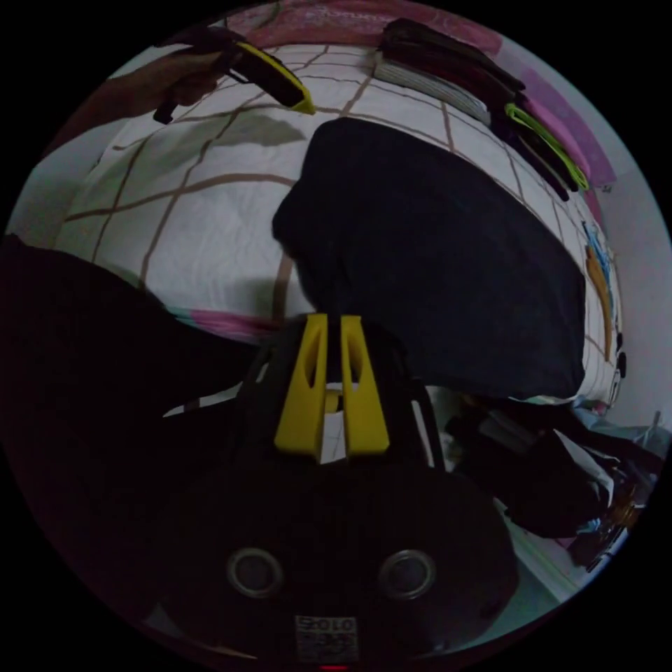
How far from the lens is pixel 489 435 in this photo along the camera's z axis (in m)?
0.547

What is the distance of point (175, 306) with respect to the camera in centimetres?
19.8
